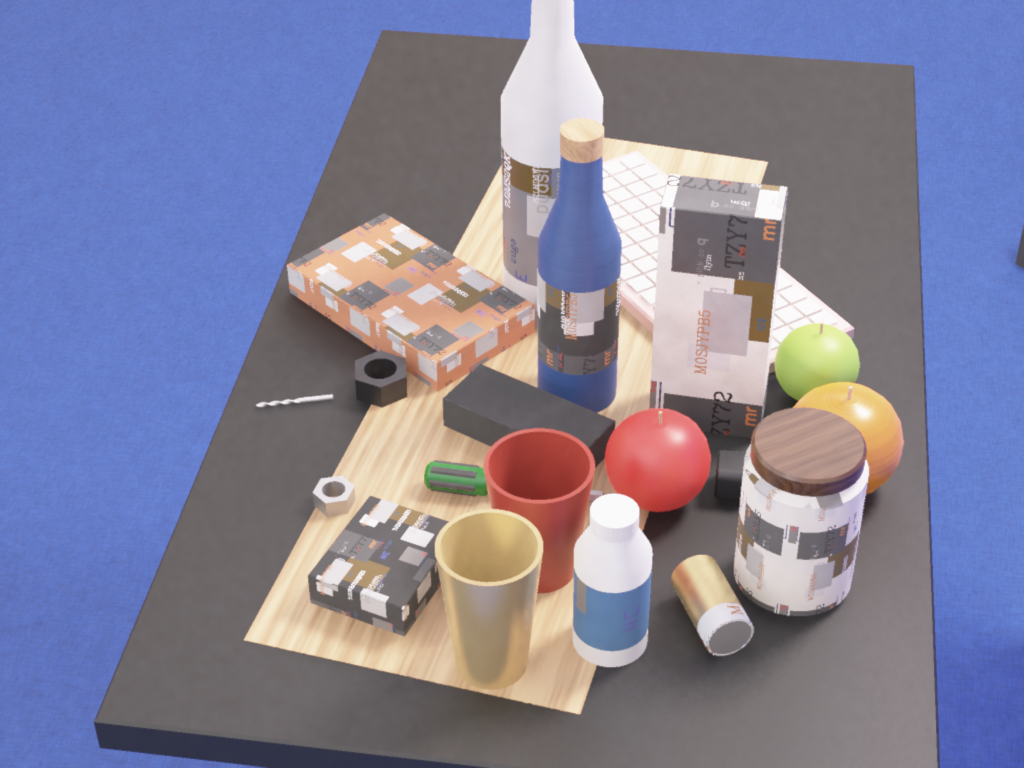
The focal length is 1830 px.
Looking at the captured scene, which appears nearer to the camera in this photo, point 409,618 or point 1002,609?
point 409,618

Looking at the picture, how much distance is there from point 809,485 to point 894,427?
0.510 ft

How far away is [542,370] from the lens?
1.359 metres

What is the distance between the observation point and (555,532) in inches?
46.57

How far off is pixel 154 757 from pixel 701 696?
3.705ft

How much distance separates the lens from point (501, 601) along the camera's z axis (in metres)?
1.100

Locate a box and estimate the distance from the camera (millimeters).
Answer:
[716,300], 1273 millimeters

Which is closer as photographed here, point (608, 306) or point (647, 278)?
point (608, 306)

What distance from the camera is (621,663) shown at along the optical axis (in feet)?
3.858

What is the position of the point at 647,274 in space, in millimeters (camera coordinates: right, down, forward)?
(109, -88, 1475)

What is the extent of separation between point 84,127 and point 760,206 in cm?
218.3

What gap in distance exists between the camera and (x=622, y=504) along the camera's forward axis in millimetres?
1126

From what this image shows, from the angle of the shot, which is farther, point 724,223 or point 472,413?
point 472,413

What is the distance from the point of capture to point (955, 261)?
286.3cm

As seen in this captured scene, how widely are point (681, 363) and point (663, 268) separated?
0.084m

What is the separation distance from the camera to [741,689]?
1.162 metres

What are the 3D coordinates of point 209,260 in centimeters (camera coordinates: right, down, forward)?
(-47.6, -19.4, 288.1)

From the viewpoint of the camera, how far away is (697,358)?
1309 mm
